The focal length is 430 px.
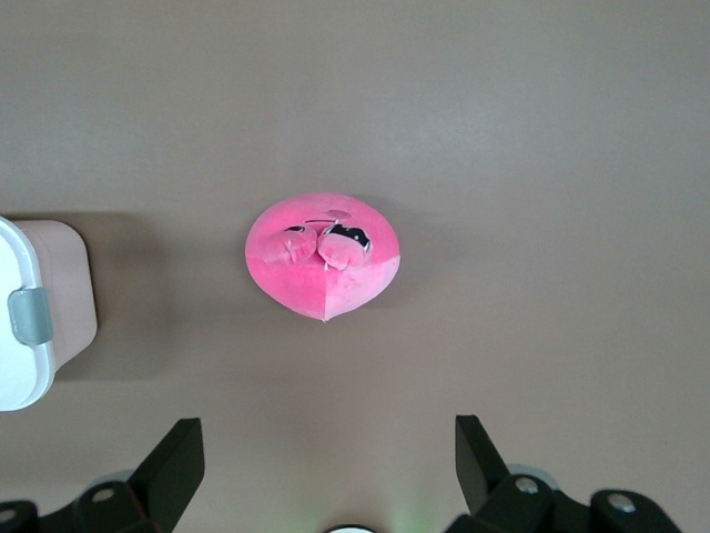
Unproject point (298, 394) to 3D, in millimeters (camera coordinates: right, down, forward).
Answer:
(-89, 192, 653)

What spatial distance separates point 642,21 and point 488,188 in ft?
0.90

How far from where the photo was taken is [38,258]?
0.49m

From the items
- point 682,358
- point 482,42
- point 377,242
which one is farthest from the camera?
point 682,358

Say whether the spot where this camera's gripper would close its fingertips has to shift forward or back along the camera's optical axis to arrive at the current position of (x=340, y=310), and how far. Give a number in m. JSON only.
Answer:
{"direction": "forward", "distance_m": 0.330}

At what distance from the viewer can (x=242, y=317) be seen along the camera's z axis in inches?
24.79

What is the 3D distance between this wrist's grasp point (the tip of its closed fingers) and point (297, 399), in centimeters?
51.6

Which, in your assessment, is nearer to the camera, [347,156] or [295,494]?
[347,156]

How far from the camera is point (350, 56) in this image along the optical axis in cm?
55.3

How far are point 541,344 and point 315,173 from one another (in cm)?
40.8

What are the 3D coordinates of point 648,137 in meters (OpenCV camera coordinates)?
(0.385, -0.173, 0.562)

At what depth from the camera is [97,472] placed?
69.0 cm

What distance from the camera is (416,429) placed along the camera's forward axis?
2.165 feet

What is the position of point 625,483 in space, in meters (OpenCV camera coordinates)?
(0.421, 0.339, 0.669)

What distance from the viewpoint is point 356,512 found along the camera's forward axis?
69.3 cm

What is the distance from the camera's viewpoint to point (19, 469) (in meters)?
0.69

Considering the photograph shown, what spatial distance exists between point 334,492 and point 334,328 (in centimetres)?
27.9

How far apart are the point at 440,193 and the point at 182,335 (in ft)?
1.41

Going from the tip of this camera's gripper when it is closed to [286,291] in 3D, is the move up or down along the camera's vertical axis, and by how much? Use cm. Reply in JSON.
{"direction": "up", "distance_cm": 3.4}

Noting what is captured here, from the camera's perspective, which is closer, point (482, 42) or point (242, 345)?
point (482, 42)

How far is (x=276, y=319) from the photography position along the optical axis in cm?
62.9

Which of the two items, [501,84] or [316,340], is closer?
[501,84]

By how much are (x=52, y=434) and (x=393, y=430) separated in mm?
542

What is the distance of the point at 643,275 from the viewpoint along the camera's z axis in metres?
0.60

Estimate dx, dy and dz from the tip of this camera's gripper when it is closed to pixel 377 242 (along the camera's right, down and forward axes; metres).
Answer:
(0.033, -0.089, 0.324)

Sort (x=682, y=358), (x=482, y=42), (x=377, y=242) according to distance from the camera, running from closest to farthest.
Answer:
(x=377, y=242) < (x=482, y=42) < (x=682, y=358)

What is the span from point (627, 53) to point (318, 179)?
42.7 centimetres
